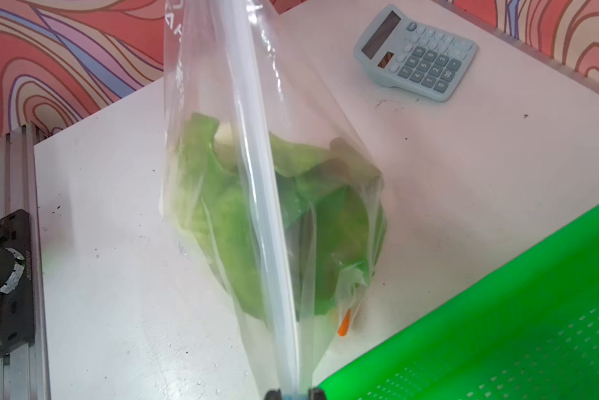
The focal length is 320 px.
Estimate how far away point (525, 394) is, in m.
0.256
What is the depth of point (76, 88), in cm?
58.6
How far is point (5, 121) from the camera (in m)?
0.567
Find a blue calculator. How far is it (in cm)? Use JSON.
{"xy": [410, 56], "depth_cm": 44.9}
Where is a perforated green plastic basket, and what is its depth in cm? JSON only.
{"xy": [579, 388], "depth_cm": 25.1}
